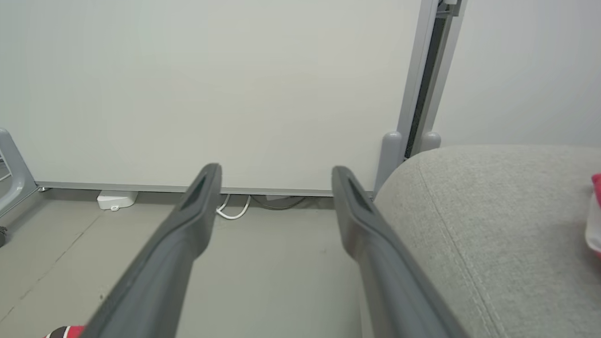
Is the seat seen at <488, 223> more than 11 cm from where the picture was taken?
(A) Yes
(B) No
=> (A)
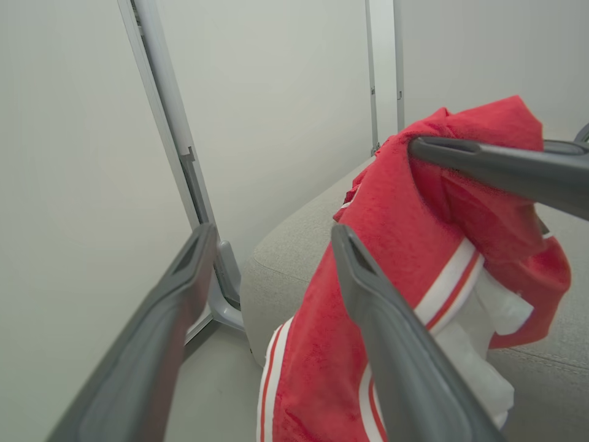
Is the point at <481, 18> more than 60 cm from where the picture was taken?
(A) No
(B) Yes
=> (B)
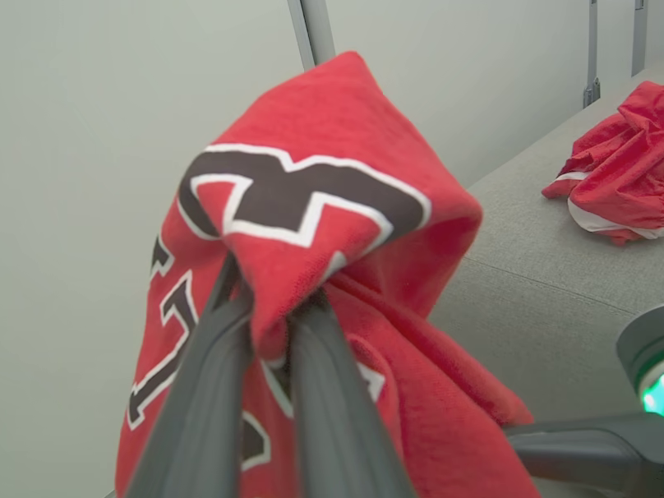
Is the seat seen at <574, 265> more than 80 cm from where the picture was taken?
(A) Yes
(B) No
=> (B)
